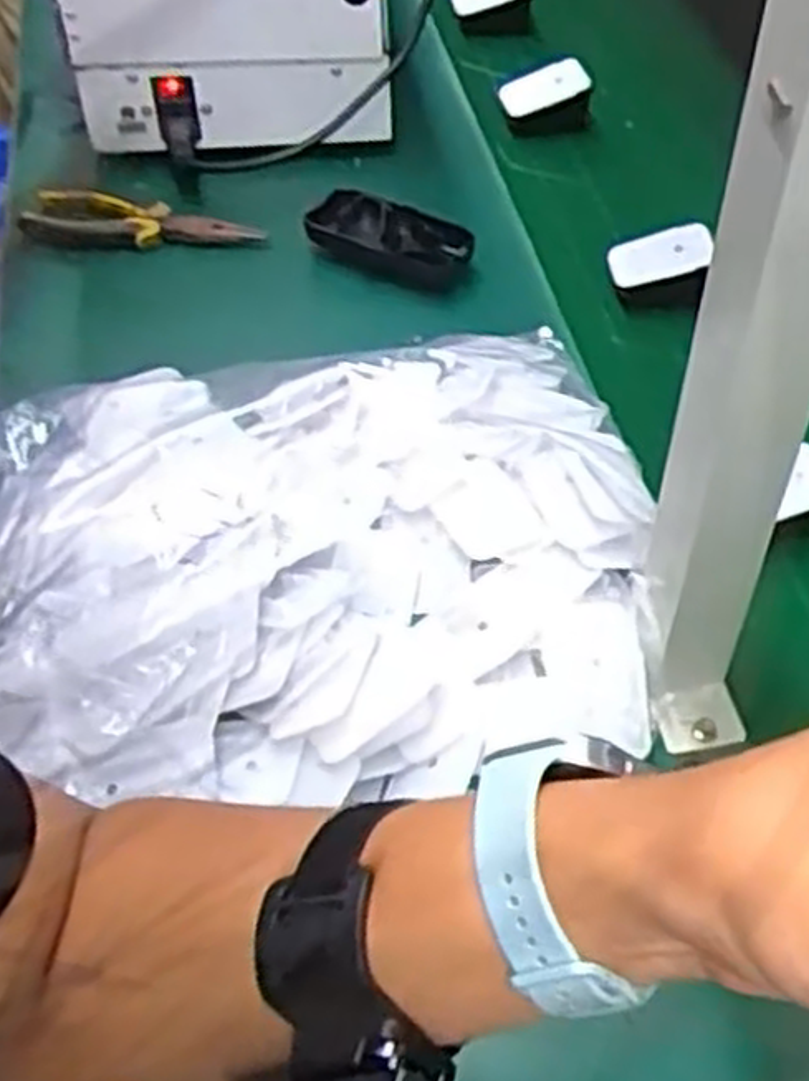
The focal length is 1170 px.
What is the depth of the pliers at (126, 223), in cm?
79.4
